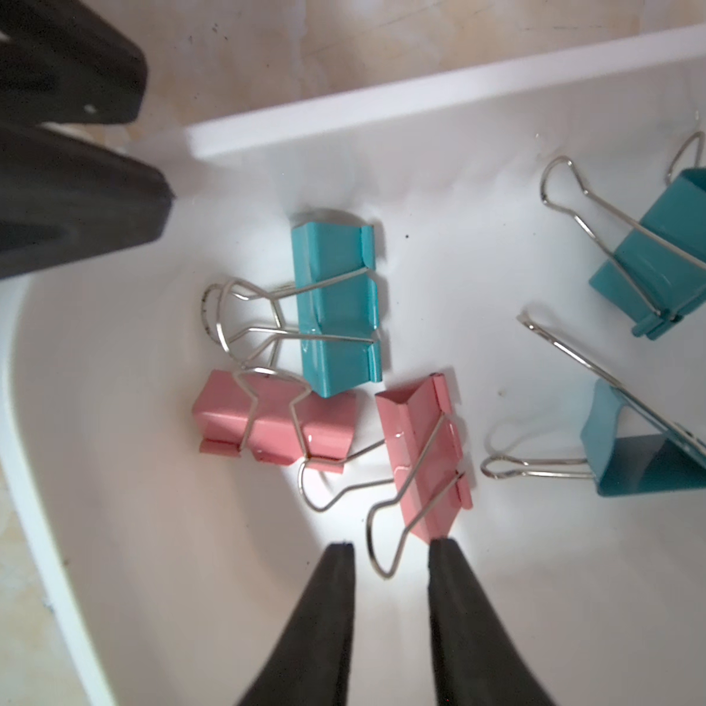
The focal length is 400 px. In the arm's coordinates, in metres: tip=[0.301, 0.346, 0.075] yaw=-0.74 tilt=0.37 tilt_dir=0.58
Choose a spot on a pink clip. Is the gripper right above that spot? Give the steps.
Pink clip: pixel (423, 452)
Spot straight below the gripper: (374, 468)
Offset right in the image ≈ 0.017 m
Offset up in the image ≈ 0.011 m
Image right, in the arm's axes = (cos(yaw), sin(yaw)) = (cos(-0.74), sin(-0.74)) = (0.738, -0.674)
Image up, in the arm's axes = (-sin(yaw), cos(yaw)) = (0.674, 0.738)
Move = offset right · image right + offset up · image up = 0.017 · (0.738, -0.674) + 0.011 · (0.674, 0.738) = (0.020, -0.003) m
New position = tip + move = (0.301, 0.346) + (0.020, -0.003) = (0.321, 0.343) m
Length of the move = √(0.020² + (-0.003)²) = 0.02022 m
Lined up (within 0.02 m)? 0.02022 ≥ 0.02, so no
